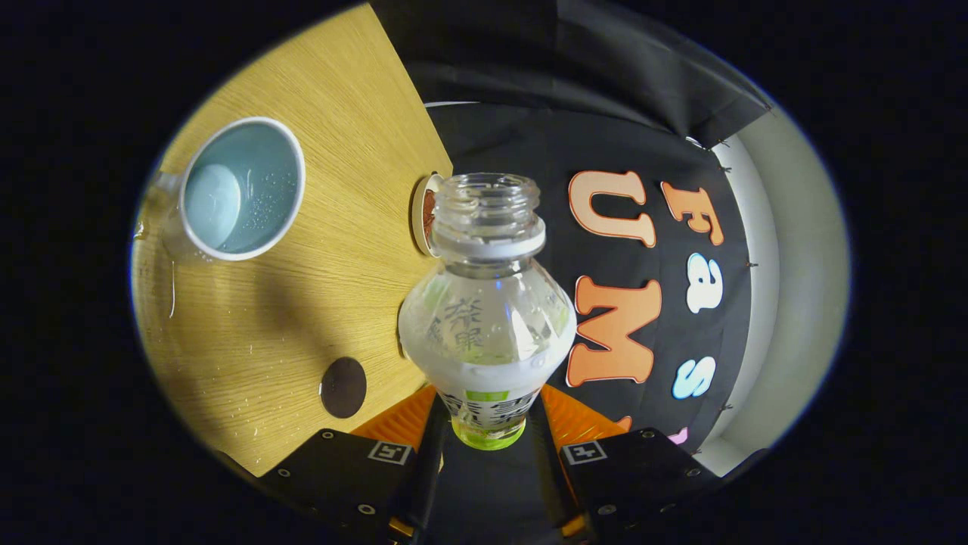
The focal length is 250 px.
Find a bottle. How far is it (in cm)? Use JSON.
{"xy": [488, 322], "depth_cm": 7.3}
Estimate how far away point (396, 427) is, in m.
0.090
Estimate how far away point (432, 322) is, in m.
0.077
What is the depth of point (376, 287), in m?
0.395
